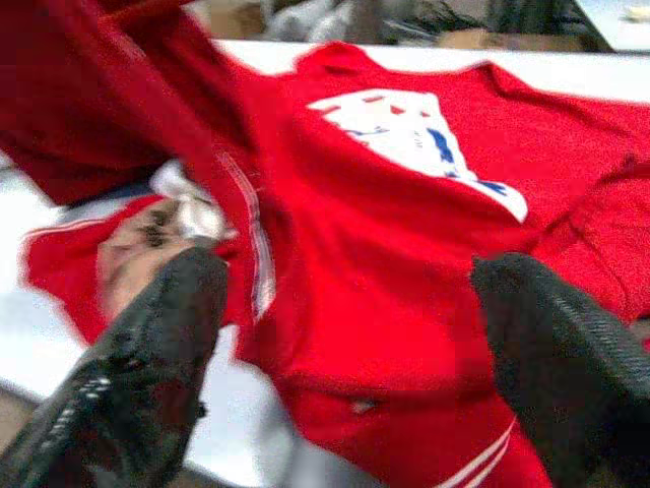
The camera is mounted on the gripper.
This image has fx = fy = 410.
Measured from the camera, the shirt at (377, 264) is 193 millimetres away.
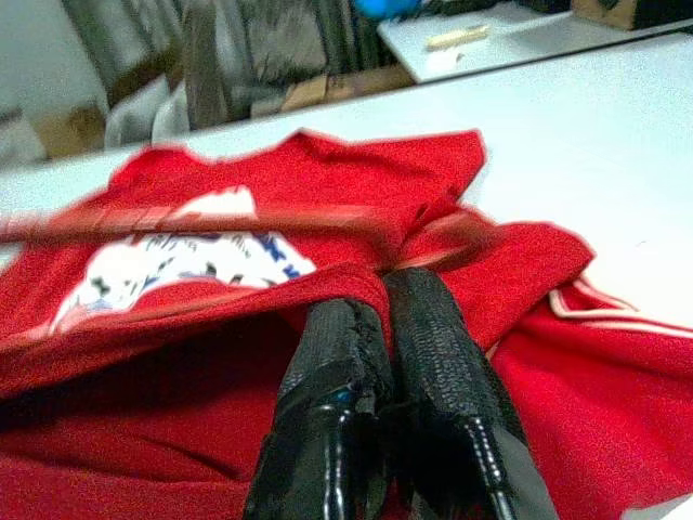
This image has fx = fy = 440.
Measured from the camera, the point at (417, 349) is 67 millimetres away.
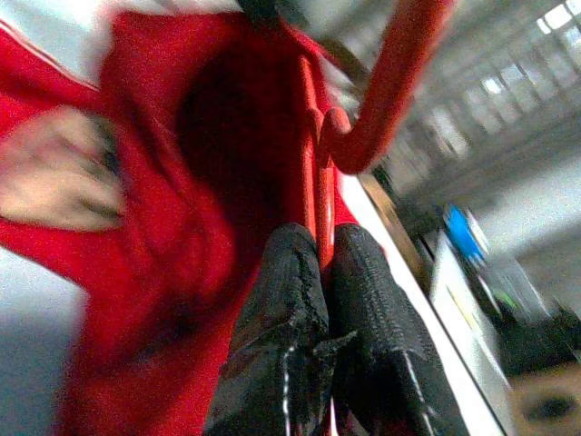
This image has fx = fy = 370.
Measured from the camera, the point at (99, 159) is 201 millimetres away.
